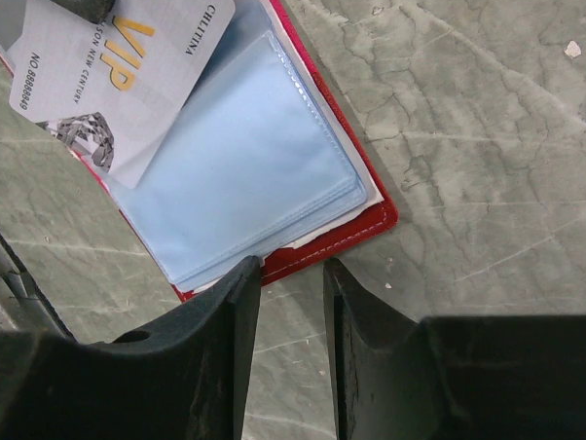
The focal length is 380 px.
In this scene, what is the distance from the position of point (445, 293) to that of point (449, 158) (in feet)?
0.171

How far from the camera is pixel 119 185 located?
155 mm

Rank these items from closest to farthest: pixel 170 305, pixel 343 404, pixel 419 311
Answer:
pixel 343 404
pixel 419 311
pixel 170 305

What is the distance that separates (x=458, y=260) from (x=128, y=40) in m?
0.137

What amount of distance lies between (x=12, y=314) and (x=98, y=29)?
18.0cm

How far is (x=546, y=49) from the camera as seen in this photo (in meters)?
0.106

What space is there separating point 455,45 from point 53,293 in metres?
0.216

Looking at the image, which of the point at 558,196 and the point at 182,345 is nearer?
the point at 182,345

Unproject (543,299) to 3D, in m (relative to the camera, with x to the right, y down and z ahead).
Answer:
(0.090, 0.028, 0.133)

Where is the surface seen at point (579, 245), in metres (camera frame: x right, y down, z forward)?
(0.095, 0.009, 0.123)

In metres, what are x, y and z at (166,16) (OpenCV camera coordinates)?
(-0.039, -0.064, 0.120)

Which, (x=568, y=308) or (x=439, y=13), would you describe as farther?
(x=568, y=308)

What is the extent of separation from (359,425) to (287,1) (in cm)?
11.9

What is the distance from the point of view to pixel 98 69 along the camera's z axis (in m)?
0.134

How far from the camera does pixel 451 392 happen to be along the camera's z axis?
0.118 feet

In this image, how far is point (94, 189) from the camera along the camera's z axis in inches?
6.65

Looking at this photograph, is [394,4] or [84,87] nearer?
[394,4]

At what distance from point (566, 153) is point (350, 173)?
0.066 meters

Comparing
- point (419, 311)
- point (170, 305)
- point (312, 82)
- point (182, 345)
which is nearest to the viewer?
point (182, 345)

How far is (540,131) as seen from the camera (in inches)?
4.48

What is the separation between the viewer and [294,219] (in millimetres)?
134

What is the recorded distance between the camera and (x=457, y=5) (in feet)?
0.353

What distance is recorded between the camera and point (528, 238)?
127mm
